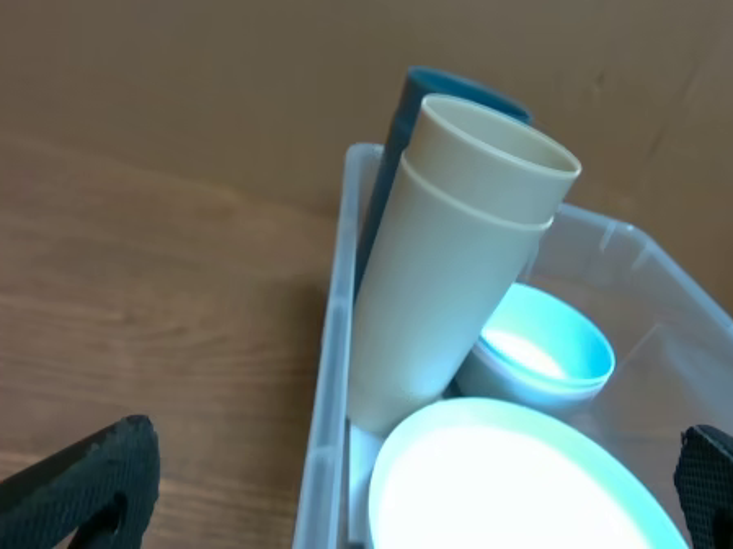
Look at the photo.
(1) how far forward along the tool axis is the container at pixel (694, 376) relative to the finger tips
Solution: about 23.2 centimetres
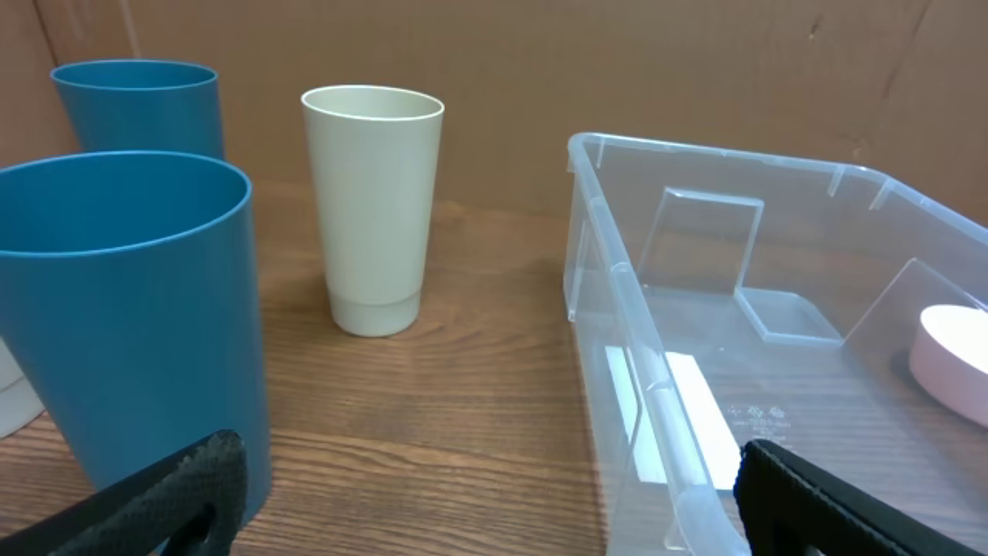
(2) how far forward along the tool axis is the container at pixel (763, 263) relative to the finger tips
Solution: about 34.0 centimetres
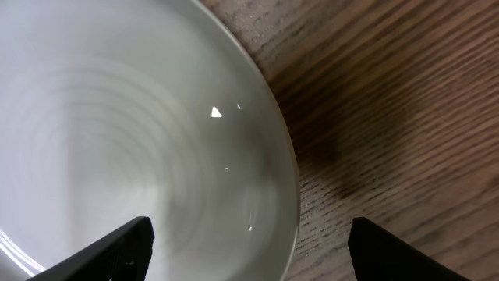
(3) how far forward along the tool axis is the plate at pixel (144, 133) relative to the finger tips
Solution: about 3.2 centimetres
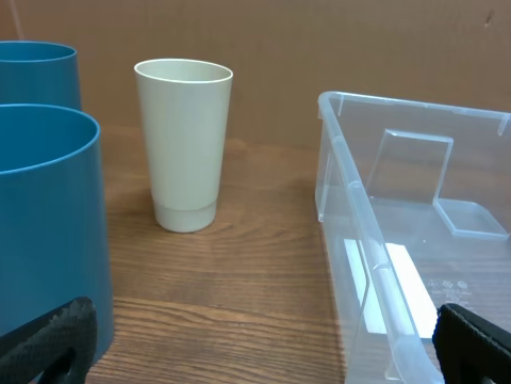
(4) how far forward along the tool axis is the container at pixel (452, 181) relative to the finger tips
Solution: about 34.0 centimetres
